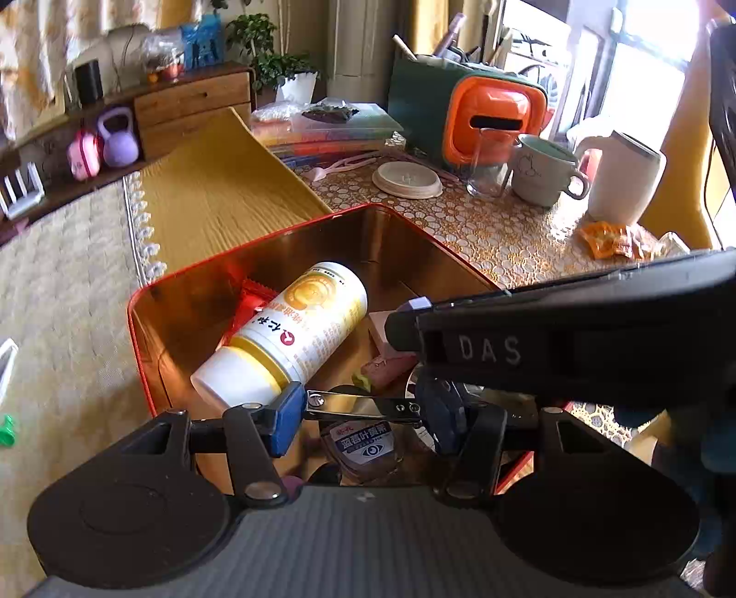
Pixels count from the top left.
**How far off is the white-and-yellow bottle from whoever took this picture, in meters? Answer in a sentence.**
In this image, the depth of the white-and-yellow bottle is roughly 0.162 meters.

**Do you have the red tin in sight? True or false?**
true

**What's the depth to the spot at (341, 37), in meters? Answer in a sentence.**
The distance between the camera and the spot at (341, 37) comes out to 1.212 meters.

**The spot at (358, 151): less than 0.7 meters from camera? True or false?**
true

